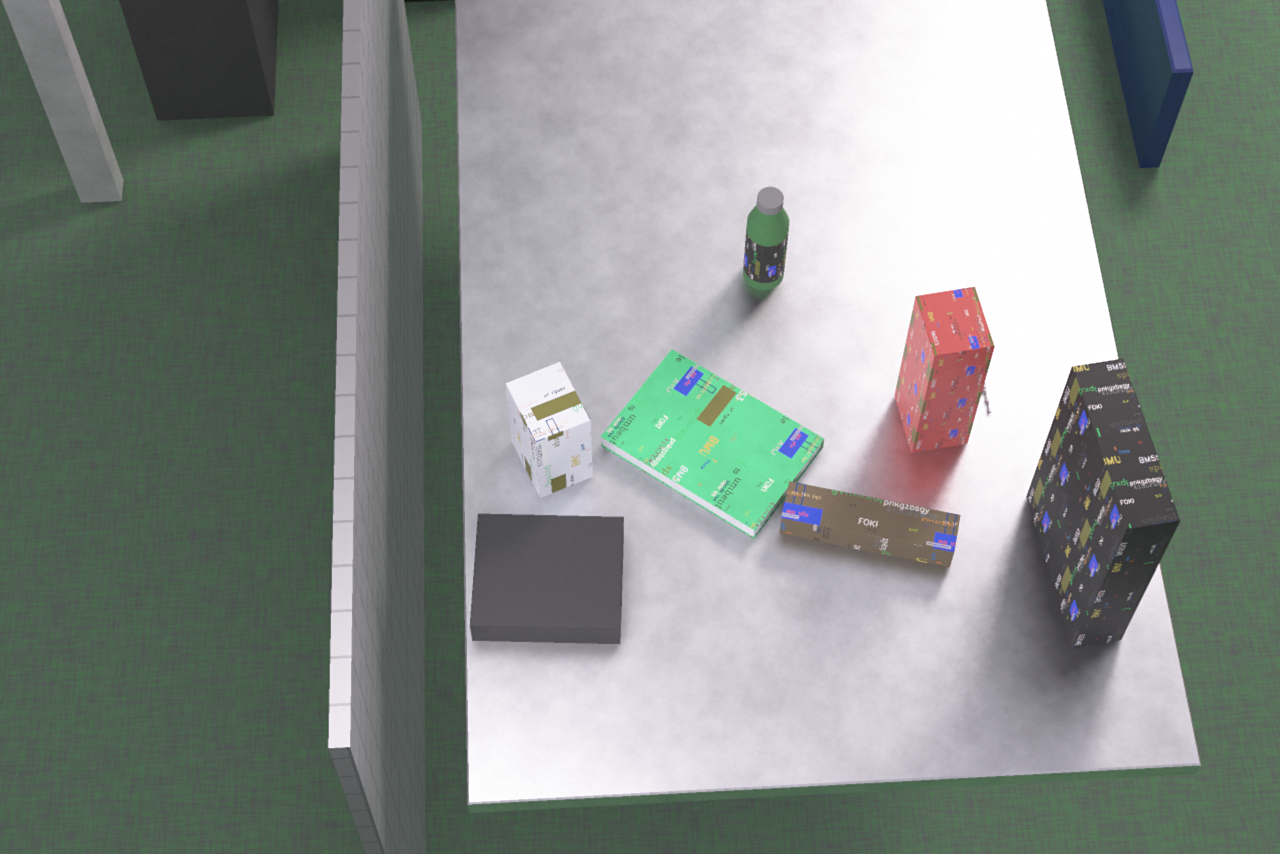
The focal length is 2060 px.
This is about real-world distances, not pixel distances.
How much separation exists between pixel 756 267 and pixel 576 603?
18.57 inches

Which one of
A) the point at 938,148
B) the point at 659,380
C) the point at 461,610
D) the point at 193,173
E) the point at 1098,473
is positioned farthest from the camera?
the point at 193,173

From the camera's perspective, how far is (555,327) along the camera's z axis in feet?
7.866

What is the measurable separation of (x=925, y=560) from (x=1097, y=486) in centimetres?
27.2

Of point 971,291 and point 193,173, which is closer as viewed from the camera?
point 971,291

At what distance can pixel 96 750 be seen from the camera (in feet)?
9.110

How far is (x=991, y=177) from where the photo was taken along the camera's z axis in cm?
250.7

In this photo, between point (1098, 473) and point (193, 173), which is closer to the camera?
point (1098, 473)

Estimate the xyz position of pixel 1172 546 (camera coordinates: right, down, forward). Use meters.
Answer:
(0.757, 0.170, 2.933)

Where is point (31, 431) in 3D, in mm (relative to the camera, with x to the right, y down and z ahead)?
(-892, 7, 3024)

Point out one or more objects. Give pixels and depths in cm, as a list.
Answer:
- box (943, 368): 216.2 cm

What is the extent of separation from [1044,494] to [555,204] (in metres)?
0.691

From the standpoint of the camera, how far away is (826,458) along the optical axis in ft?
7.582

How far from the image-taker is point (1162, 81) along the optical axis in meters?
3.115

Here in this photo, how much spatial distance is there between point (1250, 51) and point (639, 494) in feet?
5.387

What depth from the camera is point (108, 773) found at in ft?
9.057

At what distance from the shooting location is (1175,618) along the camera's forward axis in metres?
2.877

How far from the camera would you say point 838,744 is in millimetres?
2141
